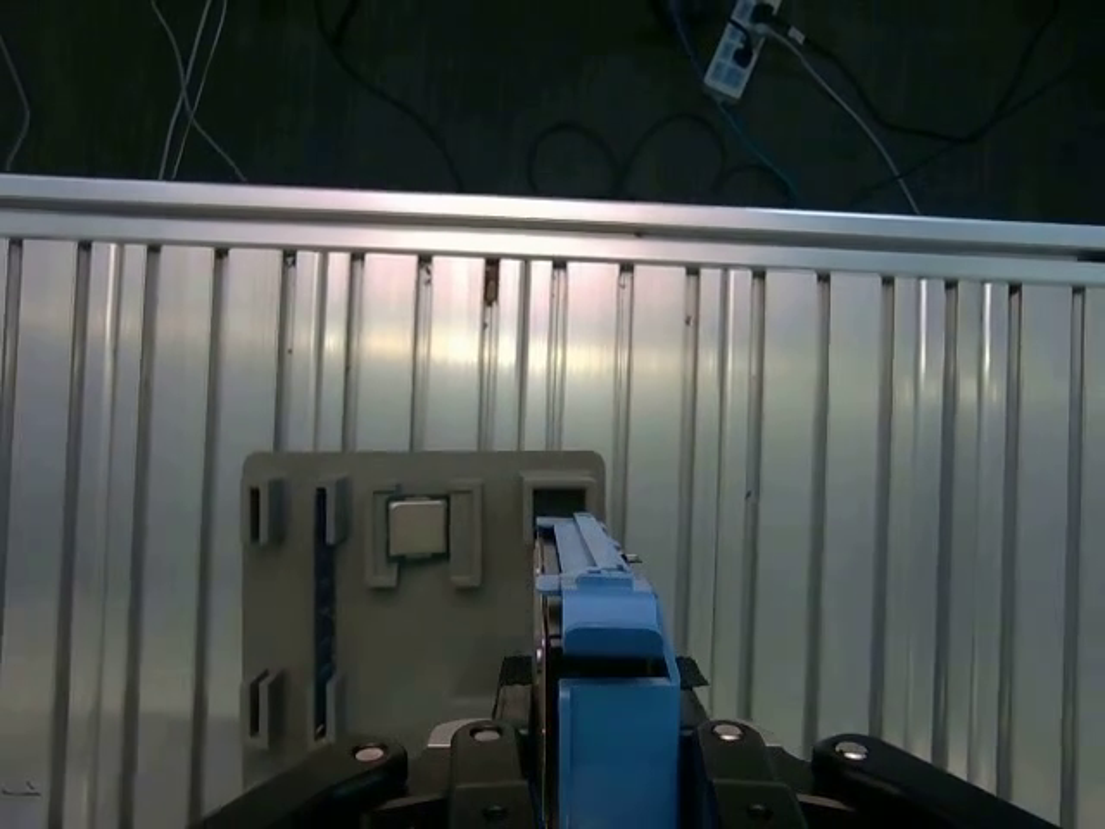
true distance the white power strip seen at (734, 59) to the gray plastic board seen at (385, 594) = 48.5 in
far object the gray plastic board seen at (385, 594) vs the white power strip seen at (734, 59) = the white power strip
